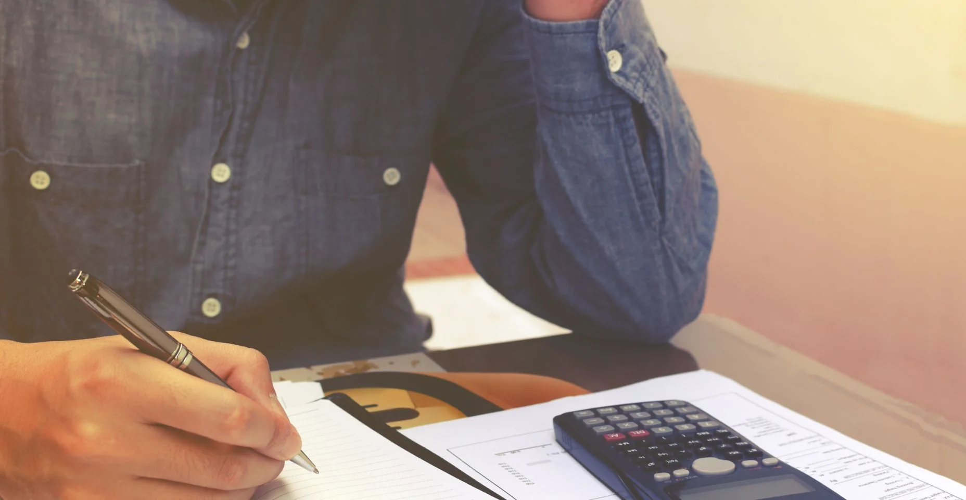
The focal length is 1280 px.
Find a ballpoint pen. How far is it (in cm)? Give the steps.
Pixel: (147, 335)
Edge pixels: (70, 275), (317, 468)
Span in pixels = sqrt((317 - 70)^2 + (468 - 275)^2) = 313 px
Real span: about 13.0 cm
Depth = focal length * real span / span in pixels = 1280 * 13.0 / 313 = 53.2 cm
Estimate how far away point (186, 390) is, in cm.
52.3
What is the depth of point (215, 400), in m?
0.52
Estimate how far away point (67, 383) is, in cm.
53.9
